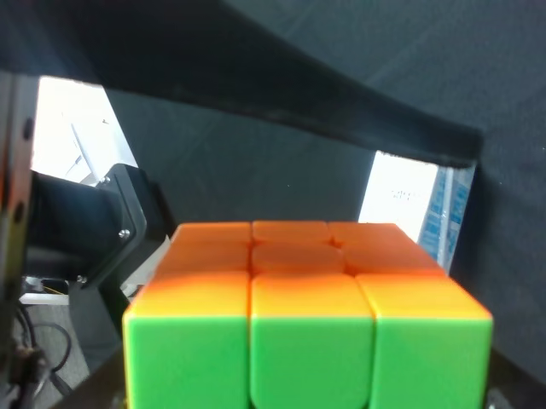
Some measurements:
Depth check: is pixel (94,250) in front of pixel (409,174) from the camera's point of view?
No.
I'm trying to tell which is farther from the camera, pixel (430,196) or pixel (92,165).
pixel (92,165)
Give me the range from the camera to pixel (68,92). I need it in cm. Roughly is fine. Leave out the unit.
107
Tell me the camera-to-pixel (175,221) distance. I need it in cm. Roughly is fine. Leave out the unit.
50
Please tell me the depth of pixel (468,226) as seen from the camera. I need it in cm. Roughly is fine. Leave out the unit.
34
